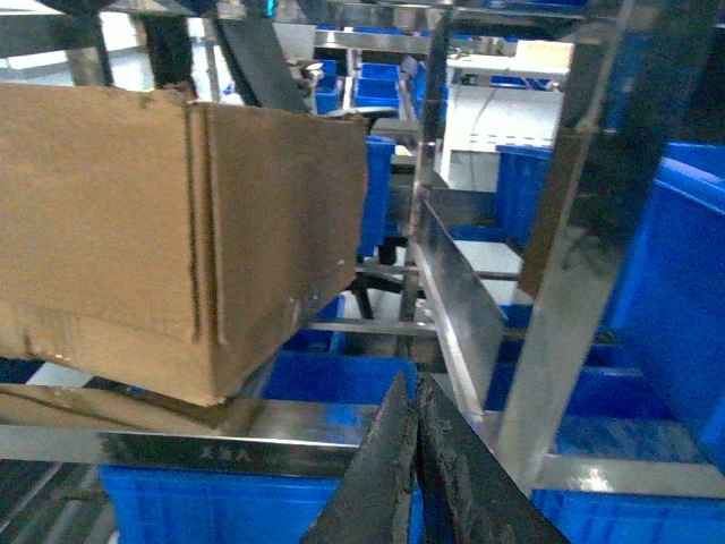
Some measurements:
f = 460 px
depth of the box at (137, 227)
0.272 metres
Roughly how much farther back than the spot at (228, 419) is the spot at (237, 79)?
0.666 metres
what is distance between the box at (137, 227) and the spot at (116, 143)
0.049 metres
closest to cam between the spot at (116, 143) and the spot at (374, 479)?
the spot at (374, 479)
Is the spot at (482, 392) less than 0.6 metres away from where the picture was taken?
yes
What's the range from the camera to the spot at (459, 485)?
0.069 metres
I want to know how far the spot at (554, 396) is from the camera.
0.277 metres
